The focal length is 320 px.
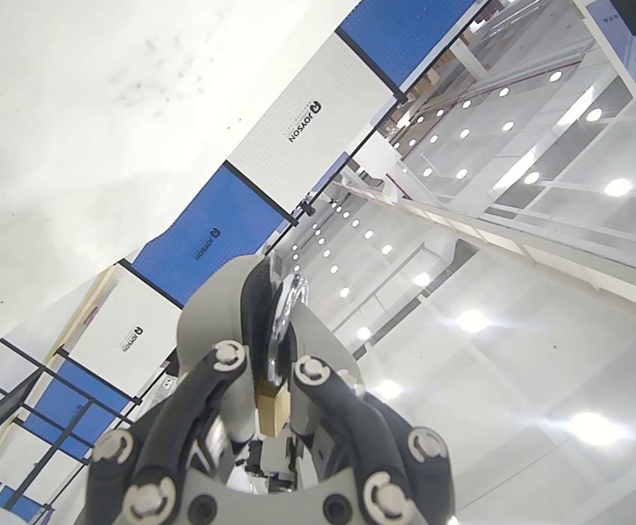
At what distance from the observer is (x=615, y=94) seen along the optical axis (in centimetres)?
878.9

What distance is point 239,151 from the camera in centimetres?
310.4

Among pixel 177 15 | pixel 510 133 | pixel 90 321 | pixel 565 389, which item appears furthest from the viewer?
pixel 510 133

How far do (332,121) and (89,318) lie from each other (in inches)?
151.73

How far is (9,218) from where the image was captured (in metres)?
0.144

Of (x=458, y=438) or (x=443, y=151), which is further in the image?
(x=443, y=151)

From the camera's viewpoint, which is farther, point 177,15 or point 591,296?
point 591,296

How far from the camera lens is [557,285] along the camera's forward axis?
7714 millimetres

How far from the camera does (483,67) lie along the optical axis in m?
12.578

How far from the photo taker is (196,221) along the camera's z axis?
10.892 ft

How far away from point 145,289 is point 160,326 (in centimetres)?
49.8

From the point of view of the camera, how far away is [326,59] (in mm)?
2879

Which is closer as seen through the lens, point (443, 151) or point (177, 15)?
point (177, 15)

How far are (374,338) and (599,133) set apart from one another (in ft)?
26.259

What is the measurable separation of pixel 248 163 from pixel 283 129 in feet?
1.483

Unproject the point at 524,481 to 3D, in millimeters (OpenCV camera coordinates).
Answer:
(3870, 4065, 5843)

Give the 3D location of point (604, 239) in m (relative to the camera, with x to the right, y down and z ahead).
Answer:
(6.211, -0.492, 7.393)

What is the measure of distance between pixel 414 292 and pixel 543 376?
13.402 ft

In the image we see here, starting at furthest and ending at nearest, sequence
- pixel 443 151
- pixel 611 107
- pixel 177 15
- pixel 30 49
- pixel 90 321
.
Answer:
pixel 443 151 > pixel 611 107 > pixel 90 321 > pixel 177 15 > pixel 30 49

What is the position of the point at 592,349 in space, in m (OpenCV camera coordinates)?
(5.315, 1.679, 6.407)

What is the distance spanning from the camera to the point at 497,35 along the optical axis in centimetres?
1264.2

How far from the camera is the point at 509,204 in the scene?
32.970 feet

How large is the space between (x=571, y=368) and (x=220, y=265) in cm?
712.4
